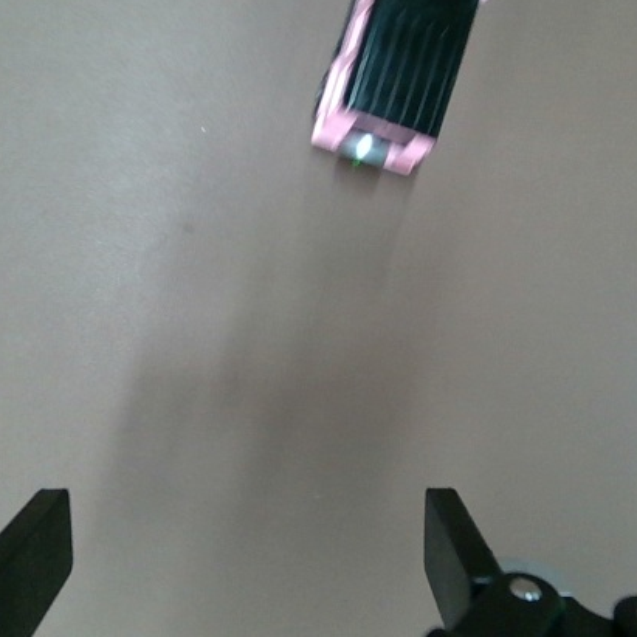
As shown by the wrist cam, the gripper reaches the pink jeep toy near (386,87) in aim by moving up.
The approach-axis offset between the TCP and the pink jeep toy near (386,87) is 8.9 cm.
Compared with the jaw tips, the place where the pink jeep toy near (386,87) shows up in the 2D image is higher.
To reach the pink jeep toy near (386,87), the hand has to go right.
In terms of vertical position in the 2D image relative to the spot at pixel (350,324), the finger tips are further down.
